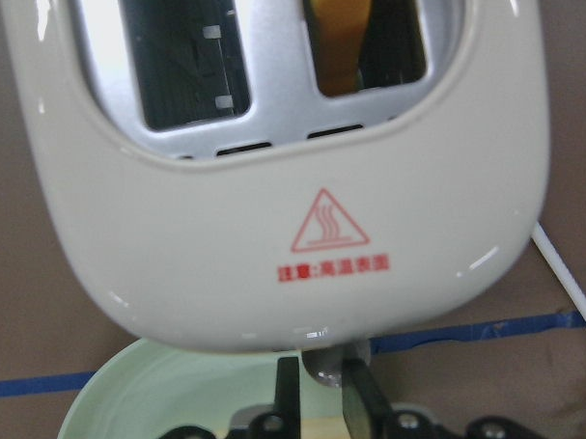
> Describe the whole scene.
A white toaster with two slots fills the upper part of the view, with something orange-brown in the right slot and a red warning printed on its casing. Below it, dark gripper fingers reach toward a shiny metallic knob, above a pale green dish. A strip of blue tape runs across the brown surface underneath.
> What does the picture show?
A robot gripper is at the shiny knob of a white two-slot toaster, with a pale green dish below.
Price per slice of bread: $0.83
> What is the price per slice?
$0.83
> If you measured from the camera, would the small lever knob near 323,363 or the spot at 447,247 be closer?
The spot at 447,247.
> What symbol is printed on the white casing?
A red triangle with wavy lines
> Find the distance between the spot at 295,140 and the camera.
0.105 meters.
